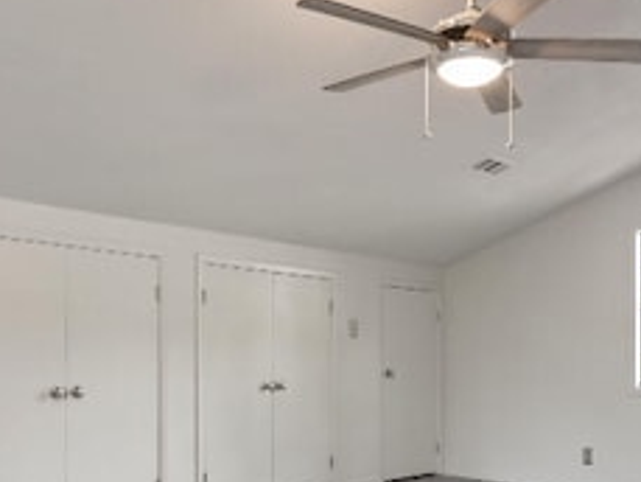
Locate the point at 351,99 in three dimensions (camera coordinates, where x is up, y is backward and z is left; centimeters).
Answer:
(75, -439, -18)

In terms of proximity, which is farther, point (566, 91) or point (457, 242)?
point (457, 242)

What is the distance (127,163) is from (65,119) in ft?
1.88

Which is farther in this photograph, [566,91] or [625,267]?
[625,267]

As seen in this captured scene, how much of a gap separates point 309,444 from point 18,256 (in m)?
2.82

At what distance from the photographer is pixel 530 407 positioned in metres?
6.64

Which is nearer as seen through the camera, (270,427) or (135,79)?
(135,79)

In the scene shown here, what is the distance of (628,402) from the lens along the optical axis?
5994mm

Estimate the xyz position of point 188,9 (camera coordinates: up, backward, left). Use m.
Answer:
(0.96, -3.49, 0.56)

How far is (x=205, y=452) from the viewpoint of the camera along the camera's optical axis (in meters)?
5.47

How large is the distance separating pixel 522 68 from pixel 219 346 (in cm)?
290

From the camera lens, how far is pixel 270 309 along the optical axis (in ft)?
20.0

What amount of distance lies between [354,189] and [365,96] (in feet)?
3.82

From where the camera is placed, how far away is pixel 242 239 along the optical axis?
5.96m

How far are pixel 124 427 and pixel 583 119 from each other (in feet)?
12.2

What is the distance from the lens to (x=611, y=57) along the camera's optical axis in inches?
113

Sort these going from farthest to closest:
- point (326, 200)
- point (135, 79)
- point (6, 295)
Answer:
point (326, 200) → point (6, 295) → point (135, 79)

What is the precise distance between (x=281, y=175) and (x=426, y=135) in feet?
3.35

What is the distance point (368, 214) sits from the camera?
5.97m

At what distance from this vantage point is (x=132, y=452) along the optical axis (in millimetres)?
5072

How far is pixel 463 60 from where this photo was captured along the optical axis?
2.86 metres

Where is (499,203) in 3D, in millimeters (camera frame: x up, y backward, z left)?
(270, -6238, -1481)

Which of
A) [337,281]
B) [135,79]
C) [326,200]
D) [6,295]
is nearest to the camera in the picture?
[135,79]
